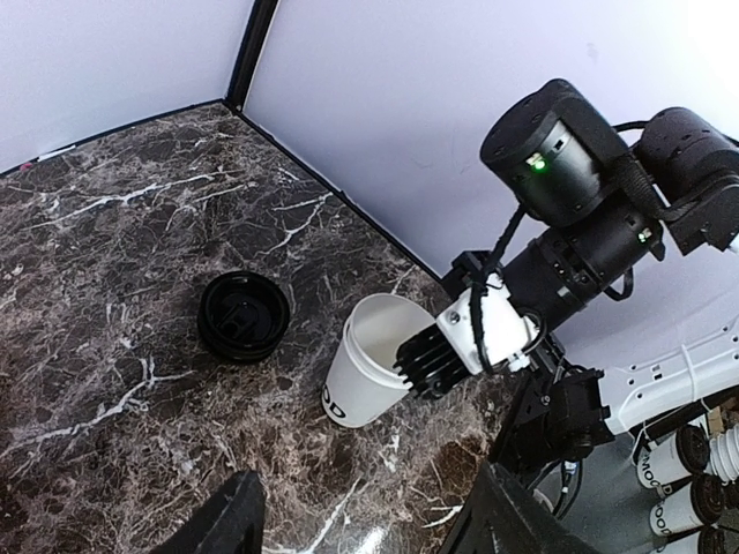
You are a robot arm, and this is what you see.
(1) What's the along-axis gap between the gripper tips and the black lid at x=245, y=308?
A. 48.7 cm
B. 16.3 cm
C. 84.1 cm
D. 28.2 cm
Solution: D
(2) What's the along-axis gap between the gripper tips and the cup at x=363, y=387?
A. 35.8 cm
B. 19.1 cm
Solution: B
(3) How far laterally do the gripper fingers have to travel to be aligned with the black lid at x=245, y=308?
A. right: 12.0 cm
B. left: 12.0 cm
Solution: B
